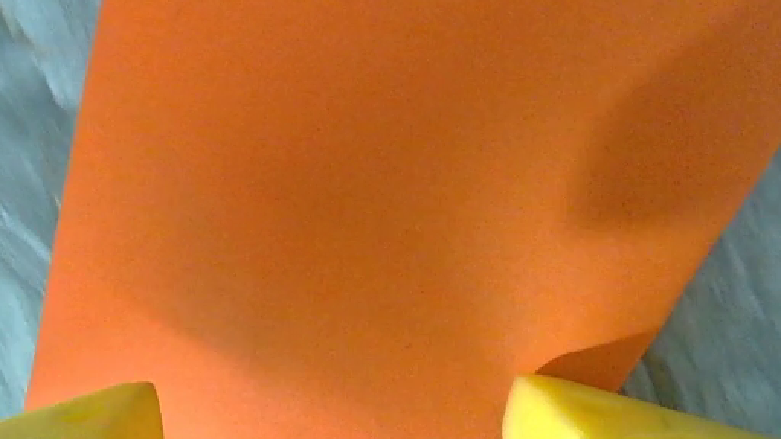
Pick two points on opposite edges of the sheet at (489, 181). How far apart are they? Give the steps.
Actual size ≈ 11.1 cm
Edges: (67, 181), (754, 181)
Apparent size = 754 − 67 = 687 px
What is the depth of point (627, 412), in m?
0.08
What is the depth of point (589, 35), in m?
0.08
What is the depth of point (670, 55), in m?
0.07
